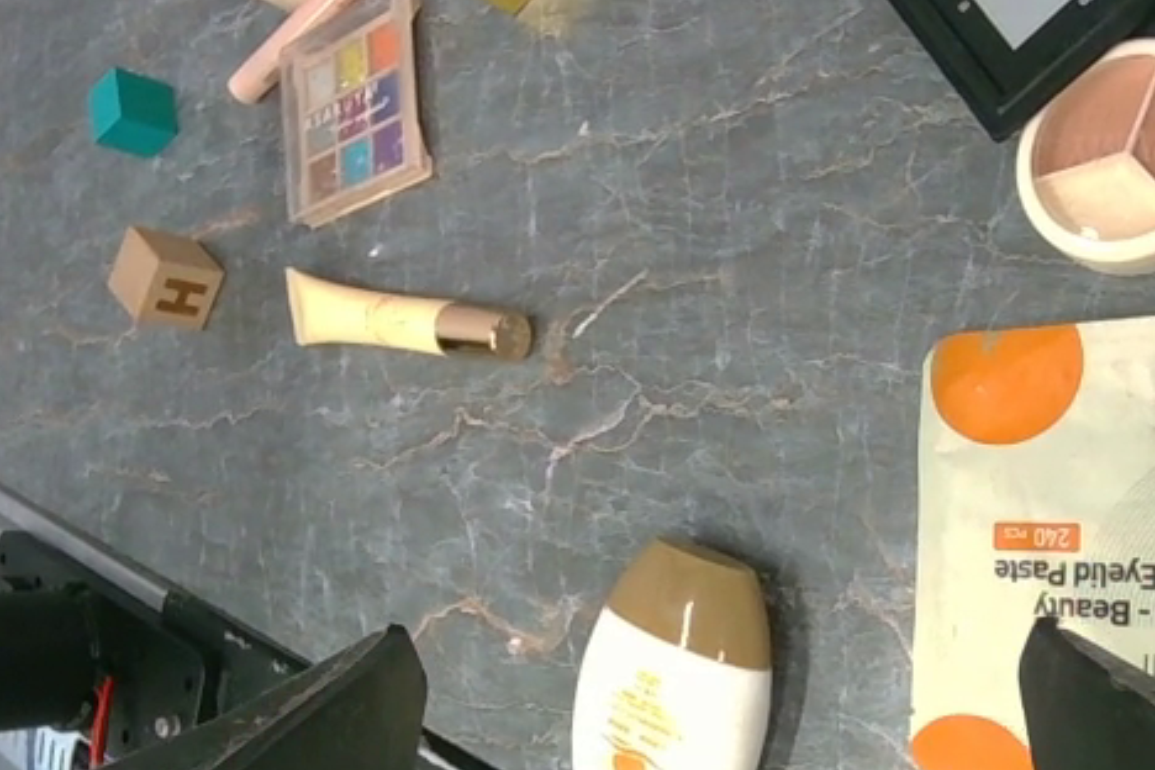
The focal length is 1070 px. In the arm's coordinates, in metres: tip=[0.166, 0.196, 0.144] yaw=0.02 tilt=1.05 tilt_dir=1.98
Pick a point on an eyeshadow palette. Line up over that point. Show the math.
Eyeshadow palette: at (346, 70)
Going straight down, the gripper lands at: (1028, 621)
Offset right in the picture ≈ -0.254 m
Offset up in the picture ≈ 0.204 m
Picture right, in the arm's axes = (cos(yaw), sin(yaw)) = (cos(0.02), sin(0.02)) = (1.000, 0.020)
Picture up, in the arm's axes = (-sin(yaw), cos(yaw)) = (-0.020, 1.000)
Move = offset right × picture right + offset up × picture up = -0.254 × (1.000, 0.020) + 0.204 × (-0.020, 1.000) = (-0.258, 0.199) m
Goal = tip + move = (0.166, 0.196) + (-0.258, 0.199) = (-0.092, 0.395) m
Length of the move = √((-0.258)² + 0.199²) = 0.326 m
Lined up before the move (within 0.02 m)? 0.326 ≥ 0.02, so no
